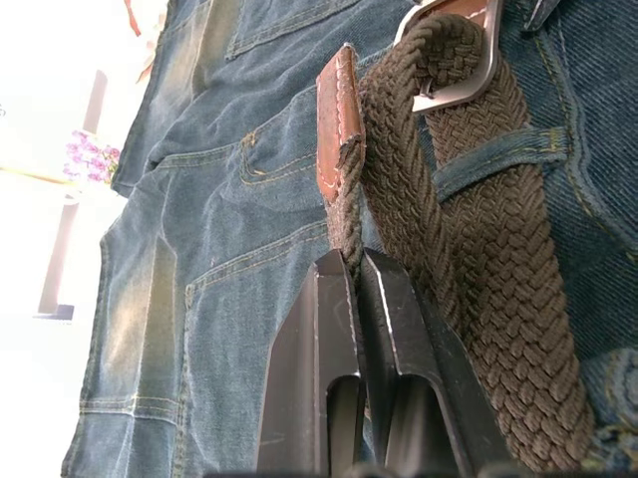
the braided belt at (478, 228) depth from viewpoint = 107mm
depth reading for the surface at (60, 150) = 421mm
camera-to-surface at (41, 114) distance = 418mm
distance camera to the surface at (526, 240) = 99mm
